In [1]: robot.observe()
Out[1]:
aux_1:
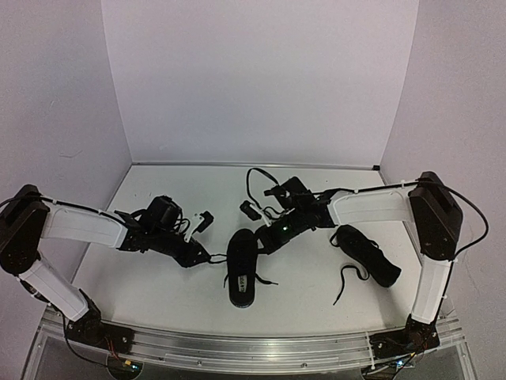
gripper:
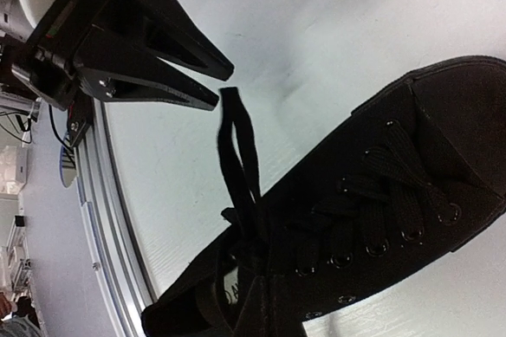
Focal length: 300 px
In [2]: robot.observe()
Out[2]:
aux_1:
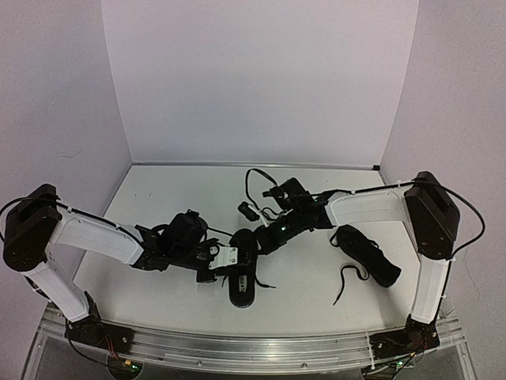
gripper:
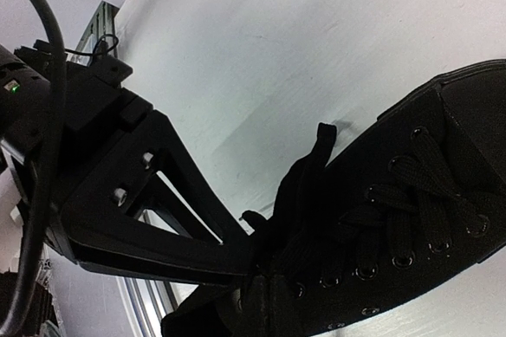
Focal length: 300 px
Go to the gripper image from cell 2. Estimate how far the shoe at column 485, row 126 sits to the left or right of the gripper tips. 0.085 m right.
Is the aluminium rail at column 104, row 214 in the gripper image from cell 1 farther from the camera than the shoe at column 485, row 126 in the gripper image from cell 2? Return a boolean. True
